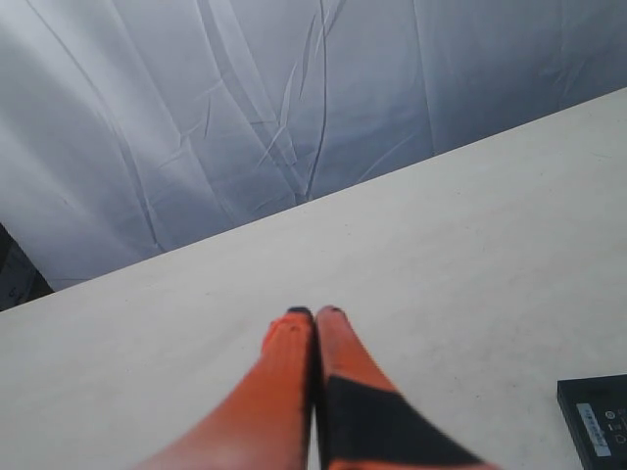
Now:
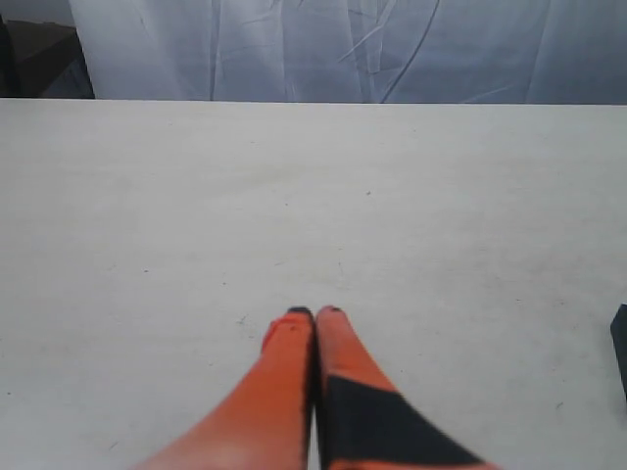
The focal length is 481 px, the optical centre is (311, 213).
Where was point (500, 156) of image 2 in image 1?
[424, 229]
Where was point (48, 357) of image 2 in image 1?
out of view
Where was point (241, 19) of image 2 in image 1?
[157, 164]
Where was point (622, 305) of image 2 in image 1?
[559, 382]
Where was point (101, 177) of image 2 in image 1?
[81, 391]
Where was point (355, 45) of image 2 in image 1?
[267, 148]
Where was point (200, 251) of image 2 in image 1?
hidden
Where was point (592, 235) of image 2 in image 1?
[520, 296]
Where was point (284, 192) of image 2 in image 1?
[251, 345]
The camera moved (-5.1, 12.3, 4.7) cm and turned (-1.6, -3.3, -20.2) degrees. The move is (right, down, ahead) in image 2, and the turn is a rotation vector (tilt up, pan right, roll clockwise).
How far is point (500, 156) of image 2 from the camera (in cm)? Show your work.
Same point in image 1: (424, 229)
Lens distortion: small
Without the rotation = (424, 229) rotated by (1.6, 3.3, 20.2) degrees = (443, 259)
Shift in y = 259 − 156 = 103 px
Pixels from centre = 259 − 213 = 46 px
Depth = (focal length × move down − pixels from centre × move ahead) ÷ shift = (481 × 12.3 − 46 × 4.7) ÷ 103 = (5916.3 − 216.2) ÷ 103 = 5700.1 ÷ 103 = 55.3 cm
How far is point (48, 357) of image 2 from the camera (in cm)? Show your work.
Same point in image 1: out of view, so can't triangulate
Estimated depth ≈ 31.7 cm
